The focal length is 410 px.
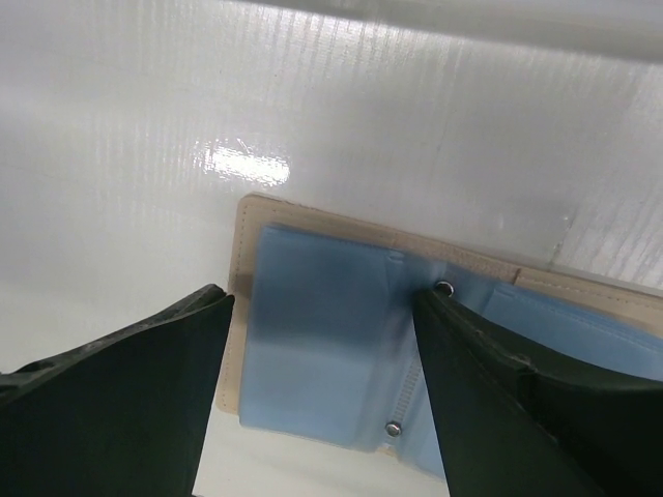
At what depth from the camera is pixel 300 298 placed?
156 millimetres

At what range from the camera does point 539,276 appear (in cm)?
14.0

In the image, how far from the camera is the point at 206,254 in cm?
16.3

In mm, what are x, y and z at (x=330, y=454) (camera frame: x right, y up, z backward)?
(1, -100, -193)

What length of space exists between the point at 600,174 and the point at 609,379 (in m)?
0.084

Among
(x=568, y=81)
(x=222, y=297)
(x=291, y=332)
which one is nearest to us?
(x=568, y=81)

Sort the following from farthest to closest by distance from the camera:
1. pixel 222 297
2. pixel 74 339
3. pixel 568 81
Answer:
pixel 74 339
pixel 222 297
pixel 568 81

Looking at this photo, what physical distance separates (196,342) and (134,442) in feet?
0.120

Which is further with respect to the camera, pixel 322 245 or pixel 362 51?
pixel 322 245

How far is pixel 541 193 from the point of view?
13.1cm

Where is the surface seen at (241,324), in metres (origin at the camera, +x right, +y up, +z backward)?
(-0.037, -0.034, -0.172)

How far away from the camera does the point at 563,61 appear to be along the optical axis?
0.116 meters

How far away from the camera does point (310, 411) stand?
178 millimetres

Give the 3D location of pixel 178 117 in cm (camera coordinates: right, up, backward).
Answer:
(-5.3, 4.5, -14.4)

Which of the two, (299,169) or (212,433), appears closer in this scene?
(299,169)

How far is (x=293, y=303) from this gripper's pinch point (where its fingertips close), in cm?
1.4

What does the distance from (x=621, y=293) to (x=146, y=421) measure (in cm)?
14.8

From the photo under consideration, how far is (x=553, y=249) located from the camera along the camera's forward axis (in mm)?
136

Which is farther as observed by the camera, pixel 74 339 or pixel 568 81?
pixel 74 339

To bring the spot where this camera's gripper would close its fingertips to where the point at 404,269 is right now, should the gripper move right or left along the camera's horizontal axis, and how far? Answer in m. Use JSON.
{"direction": "right", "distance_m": 0.029}

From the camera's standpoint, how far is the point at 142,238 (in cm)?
16.6

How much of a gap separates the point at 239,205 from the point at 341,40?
0.218 feet

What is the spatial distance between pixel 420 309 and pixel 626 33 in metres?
0.100

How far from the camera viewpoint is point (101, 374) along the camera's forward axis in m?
0.069

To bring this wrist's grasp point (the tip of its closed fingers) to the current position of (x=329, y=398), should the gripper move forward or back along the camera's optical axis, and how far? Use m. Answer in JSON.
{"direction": "forward", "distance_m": 0.023}

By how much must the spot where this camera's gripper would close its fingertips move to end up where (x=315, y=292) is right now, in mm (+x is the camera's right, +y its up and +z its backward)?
(-3, 1, -4)

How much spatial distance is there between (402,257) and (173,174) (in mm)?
90
